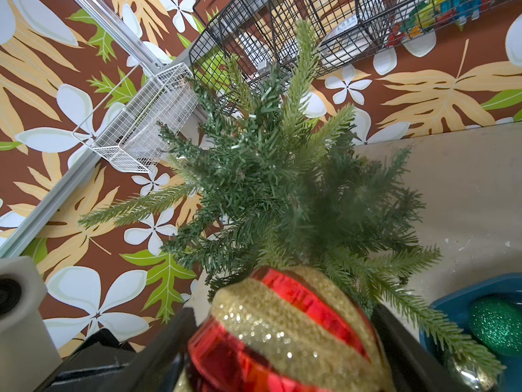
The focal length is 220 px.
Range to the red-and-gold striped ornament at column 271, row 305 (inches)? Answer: 2.8 inches
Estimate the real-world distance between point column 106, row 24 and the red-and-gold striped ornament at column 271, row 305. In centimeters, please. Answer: 78.7 centimeters
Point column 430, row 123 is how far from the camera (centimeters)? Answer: 45.3 centimeters
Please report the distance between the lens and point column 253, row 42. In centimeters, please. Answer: 47.3 centimeters
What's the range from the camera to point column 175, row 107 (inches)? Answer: 22.1 inches
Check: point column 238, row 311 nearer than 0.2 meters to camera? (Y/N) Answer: Y
